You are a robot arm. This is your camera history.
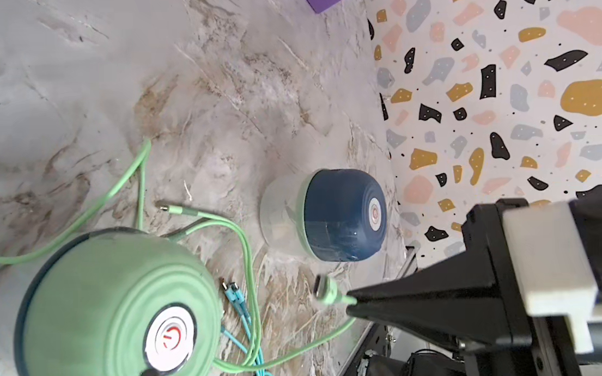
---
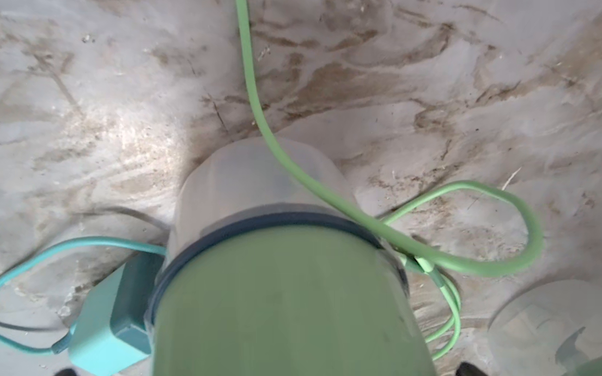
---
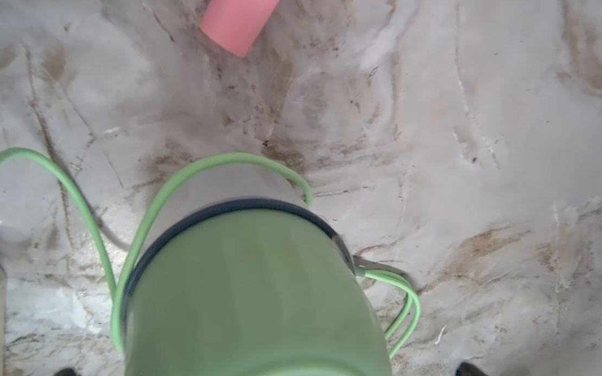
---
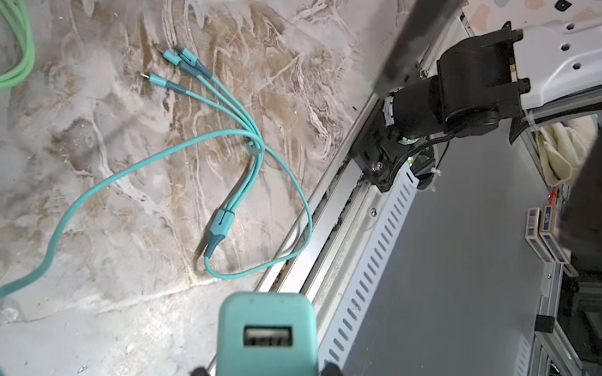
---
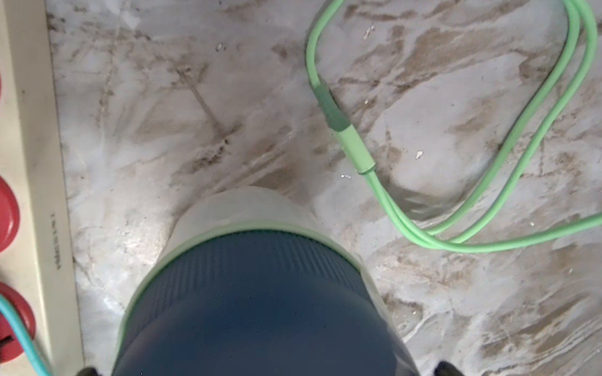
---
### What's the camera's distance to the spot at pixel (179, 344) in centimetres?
About 7.4 cm.

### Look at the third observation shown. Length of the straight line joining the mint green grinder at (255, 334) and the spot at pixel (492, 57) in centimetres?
About 18.9 cm.

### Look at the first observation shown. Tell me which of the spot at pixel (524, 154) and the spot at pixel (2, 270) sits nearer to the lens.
The spot at pixel (2, 270).

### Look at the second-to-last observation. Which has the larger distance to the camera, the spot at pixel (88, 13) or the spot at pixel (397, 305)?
The spot at pixel (397, 305).

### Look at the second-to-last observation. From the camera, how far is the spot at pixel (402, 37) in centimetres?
About 8.6 cm.

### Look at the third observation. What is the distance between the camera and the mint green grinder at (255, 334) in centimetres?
About 9.0 cm.

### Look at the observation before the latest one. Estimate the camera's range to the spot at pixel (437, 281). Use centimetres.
About 51.0 cm.

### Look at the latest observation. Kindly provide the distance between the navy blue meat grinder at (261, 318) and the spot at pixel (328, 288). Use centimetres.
About 2.0 cm.

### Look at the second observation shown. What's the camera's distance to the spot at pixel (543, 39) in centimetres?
About 16.0 cm.

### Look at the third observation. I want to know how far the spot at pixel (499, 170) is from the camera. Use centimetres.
About 24.0 cm.

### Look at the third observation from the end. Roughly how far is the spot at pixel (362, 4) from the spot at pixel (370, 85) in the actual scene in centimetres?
About 3.6 cm.

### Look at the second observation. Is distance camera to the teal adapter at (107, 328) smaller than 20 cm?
Yes.

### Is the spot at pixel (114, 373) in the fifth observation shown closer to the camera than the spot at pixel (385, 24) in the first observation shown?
Yes.

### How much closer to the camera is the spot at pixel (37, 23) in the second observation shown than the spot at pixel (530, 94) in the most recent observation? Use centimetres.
6.5 cm.

